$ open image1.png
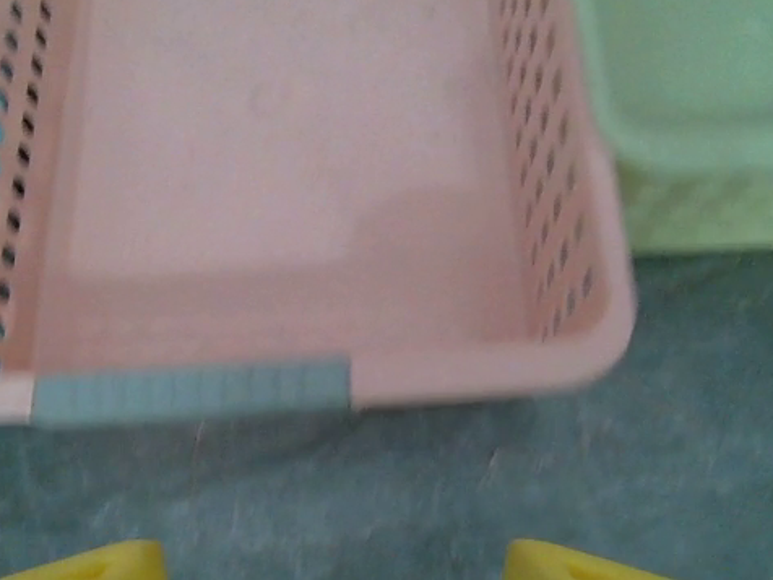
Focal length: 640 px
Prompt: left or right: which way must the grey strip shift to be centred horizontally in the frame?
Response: right

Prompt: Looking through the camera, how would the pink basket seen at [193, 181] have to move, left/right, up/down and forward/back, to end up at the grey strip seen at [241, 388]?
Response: right 3.7cm, down 7.6cm and back 11.7cm

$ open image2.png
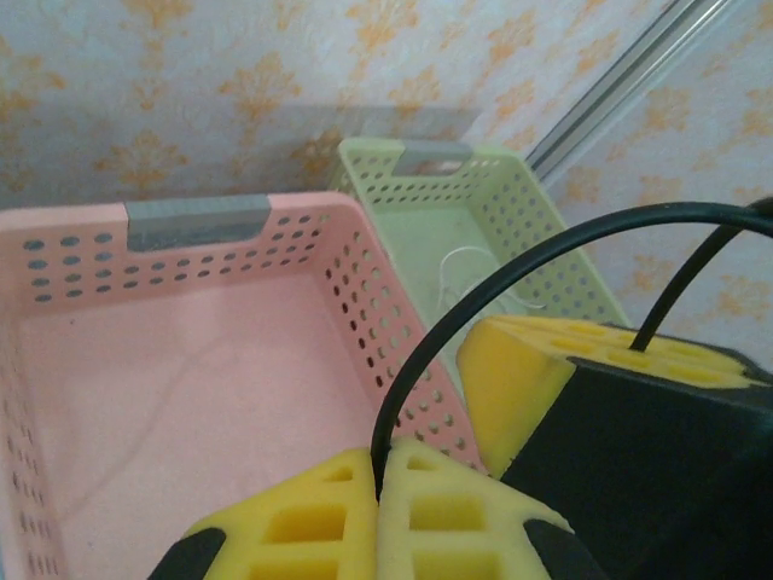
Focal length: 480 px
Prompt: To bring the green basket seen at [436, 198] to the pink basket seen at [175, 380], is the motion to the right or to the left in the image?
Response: left

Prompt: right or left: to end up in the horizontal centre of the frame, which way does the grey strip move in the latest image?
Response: right

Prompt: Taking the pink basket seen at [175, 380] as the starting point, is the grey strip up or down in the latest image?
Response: up

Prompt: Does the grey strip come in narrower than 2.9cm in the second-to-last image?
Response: yes

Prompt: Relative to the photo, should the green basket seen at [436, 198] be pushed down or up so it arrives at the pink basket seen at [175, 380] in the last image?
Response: down

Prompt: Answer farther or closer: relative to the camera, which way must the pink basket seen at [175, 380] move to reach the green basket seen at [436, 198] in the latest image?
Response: farther

